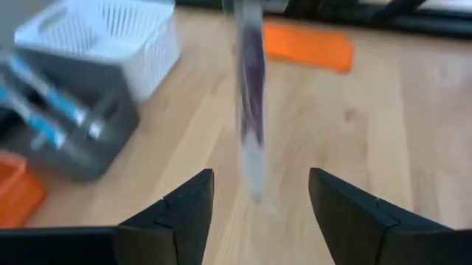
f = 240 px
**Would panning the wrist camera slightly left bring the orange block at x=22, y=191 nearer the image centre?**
Yes.

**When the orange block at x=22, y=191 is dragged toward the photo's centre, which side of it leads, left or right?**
Right.

